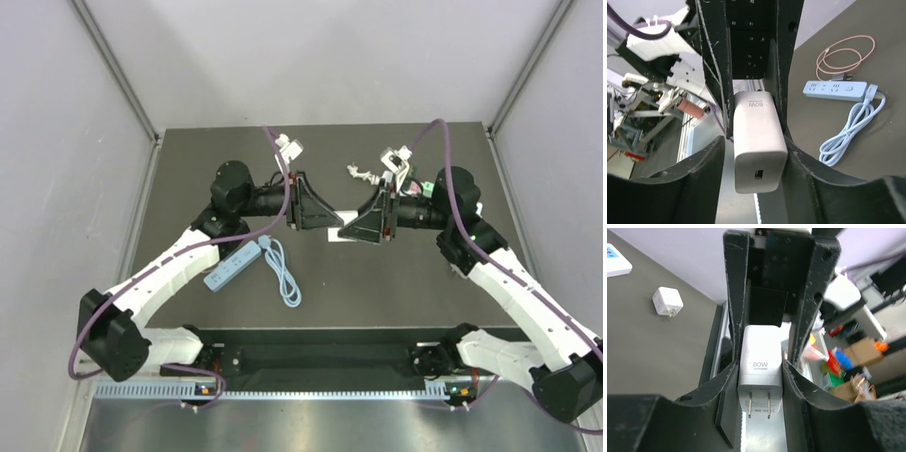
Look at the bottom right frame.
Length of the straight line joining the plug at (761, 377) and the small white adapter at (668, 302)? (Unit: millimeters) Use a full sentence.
Measured point to point, the plug at (761, 377) and the small white adapter at (668, 302) are 458 mm apart.
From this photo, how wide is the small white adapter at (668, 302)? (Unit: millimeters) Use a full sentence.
The real width of the small white adapter at (668, 302) is roughly 85 mm.
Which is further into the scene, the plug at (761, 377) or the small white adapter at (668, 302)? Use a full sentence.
Of the plug at (761, 377) and the small white adapter at (668, 302), the one sitting further away is the small white adapter.
